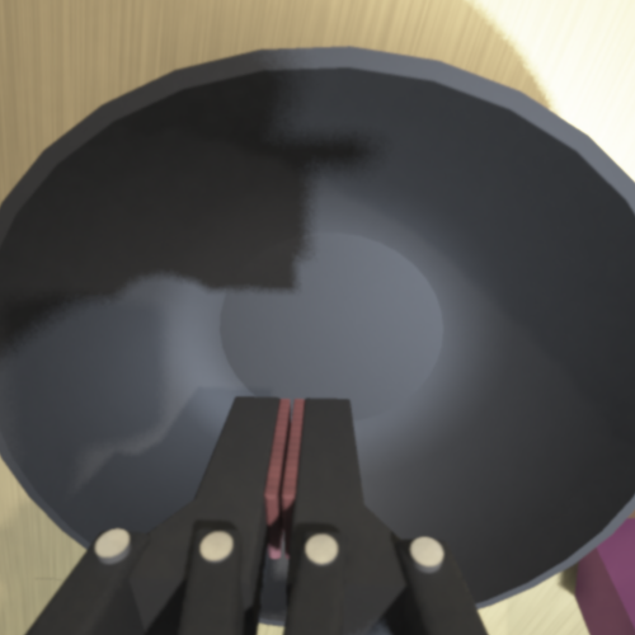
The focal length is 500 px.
Farther one, the surface at (x=634, y=556) or the surface at (x=503, y=365)?
[A] the surface at (x=503, y=365) [B] the surface at (x=634, y=556)
B

What distance separates the bowl seen at (x=338, y=285) from the camera?
[A] 15 centimeters [B] 8 centimeters [C] 2 centimeters [D] 4 centimeters
A

Distance from camera: which is greater, the surface at (x=584, y=267) or the surface at (x=343, y=247)?
[A] the surface at (x=343, y=247) [B] the surface at (x=584, y=267)
A

What distance separates the surface at (x=410, y=410) from the bowl seen at (x=338, y=285)?
[A] 9 centimeters [B] 5 centimeters
B

